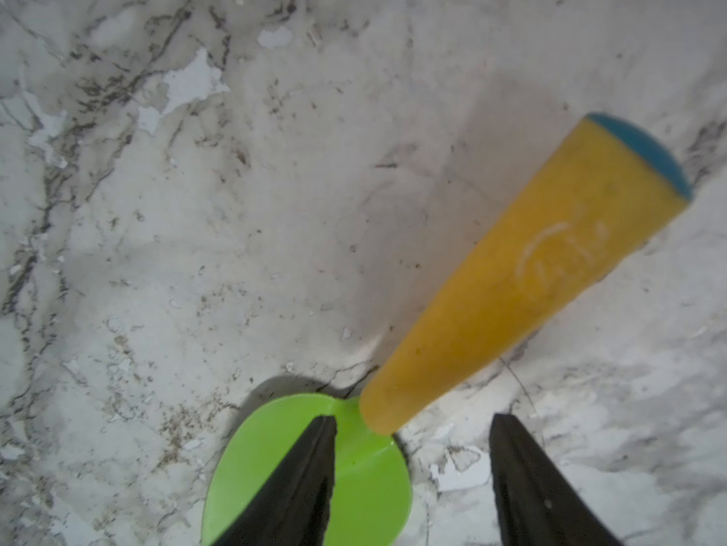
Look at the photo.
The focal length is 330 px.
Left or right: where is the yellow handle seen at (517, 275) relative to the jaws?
right

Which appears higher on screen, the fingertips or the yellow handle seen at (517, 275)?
the yellow handle seen at (517, 275)

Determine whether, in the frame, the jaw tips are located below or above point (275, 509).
above

